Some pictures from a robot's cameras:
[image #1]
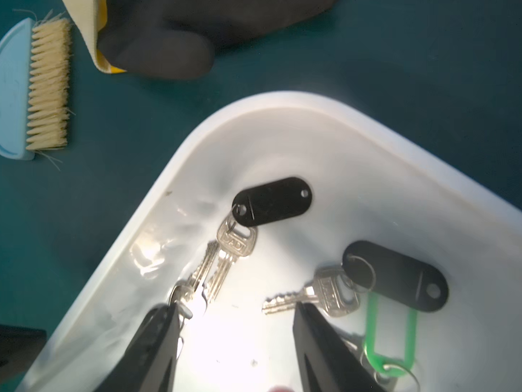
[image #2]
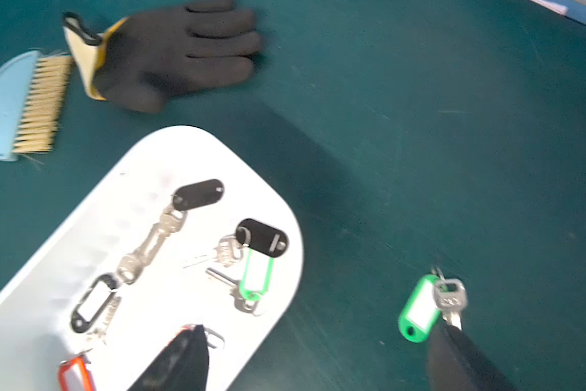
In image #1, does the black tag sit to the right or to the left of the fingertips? right
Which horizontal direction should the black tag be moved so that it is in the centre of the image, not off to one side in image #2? right
